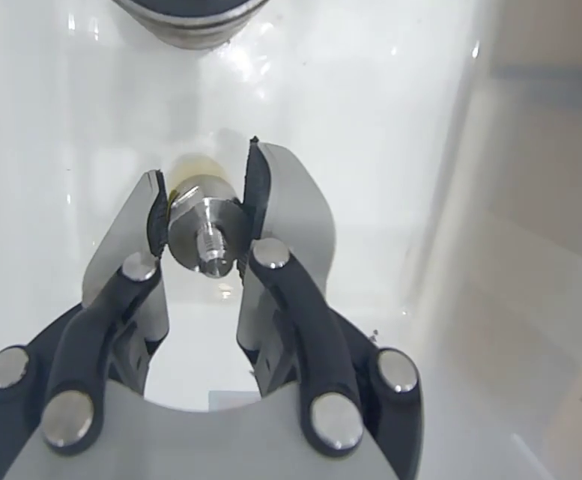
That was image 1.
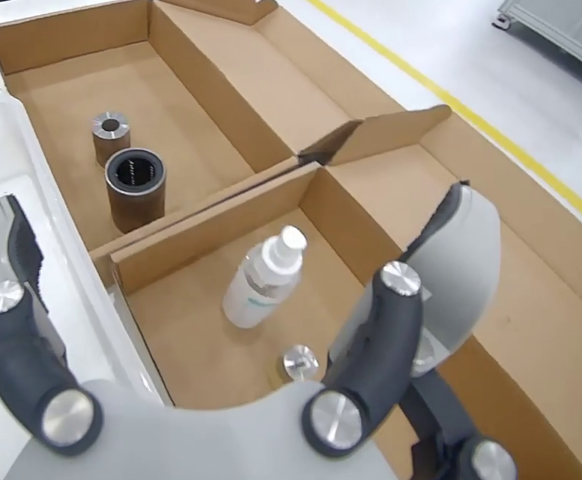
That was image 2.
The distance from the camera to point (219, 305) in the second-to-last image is 183 millimetres.
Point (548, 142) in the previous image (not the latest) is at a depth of 130 millimetres.
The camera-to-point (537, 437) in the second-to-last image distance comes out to 143 millimetres.
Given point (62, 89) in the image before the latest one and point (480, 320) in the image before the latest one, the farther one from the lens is point (480, 320) in the image before the latest one.
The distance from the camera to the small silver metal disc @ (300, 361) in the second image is 320 millimetres.
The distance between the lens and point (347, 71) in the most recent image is 526 millimetres.
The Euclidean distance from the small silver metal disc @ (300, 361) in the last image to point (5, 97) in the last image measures 332 millimetres.
